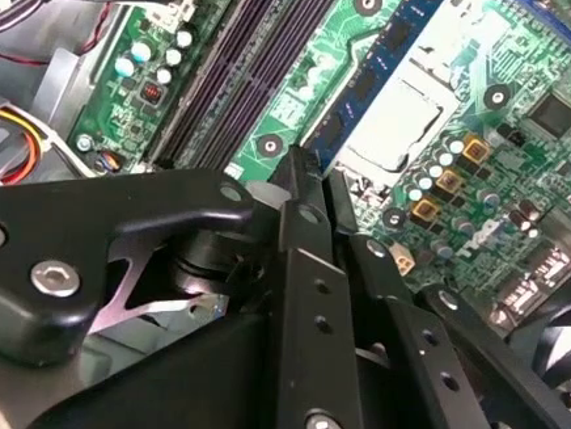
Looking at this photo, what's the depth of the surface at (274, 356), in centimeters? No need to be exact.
Roughly 8 centimeters.
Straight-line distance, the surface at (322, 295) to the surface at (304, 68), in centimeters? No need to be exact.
Roughly 15 centimeters.
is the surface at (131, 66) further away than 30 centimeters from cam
No.
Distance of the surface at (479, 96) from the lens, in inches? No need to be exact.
Roughly 9 inches.
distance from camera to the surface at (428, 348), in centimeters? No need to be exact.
Roughly 9 centimeters.
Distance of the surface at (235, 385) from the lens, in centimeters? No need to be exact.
Roughly 8 centimeters.
